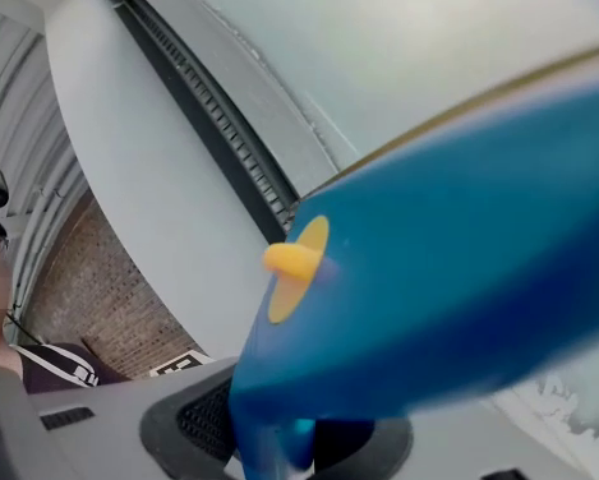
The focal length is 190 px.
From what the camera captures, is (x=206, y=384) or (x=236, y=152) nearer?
(x=206, y=384)

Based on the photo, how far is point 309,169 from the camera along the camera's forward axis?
8.21 inches

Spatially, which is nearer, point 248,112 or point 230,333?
point 248,112

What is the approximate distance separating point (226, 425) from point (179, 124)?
14.55 inches

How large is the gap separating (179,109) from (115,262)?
1793 mm

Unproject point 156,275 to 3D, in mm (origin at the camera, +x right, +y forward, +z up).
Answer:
(-259, 295, -57)

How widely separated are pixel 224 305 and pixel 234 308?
0.75 inches

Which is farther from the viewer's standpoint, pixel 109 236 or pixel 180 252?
pixel 109 236

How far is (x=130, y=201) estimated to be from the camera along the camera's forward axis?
0.888 feet

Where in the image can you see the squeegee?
(450, 278)

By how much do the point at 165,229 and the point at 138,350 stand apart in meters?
2.154

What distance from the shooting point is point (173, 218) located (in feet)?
0.930

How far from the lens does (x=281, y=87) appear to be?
0.615 ft

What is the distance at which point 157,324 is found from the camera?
55.43 inches

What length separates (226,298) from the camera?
1.023ft

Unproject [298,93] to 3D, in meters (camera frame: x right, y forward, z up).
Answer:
(0.001, 0.179, 0.150)

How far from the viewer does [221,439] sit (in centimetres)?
5.2

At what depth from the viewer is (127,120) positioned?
0.246 m
